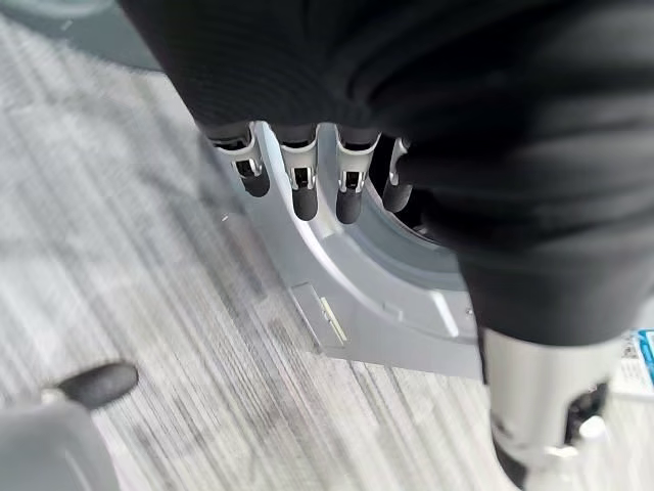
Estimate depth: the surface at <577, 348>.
It's about 6.4 centimetres away.
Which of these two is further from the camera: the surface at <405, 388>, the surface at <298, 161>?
The surface at <405, 388> is further.
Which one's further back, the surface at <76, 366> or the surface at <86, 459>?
the surface at <76, 366>
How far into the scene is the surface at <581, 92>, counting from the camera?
The camera is 4.4 centimetres from the surface at <581, 92>.
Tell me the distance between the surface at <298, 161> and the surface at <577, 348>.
Somewhere around 12.2 centimetres.
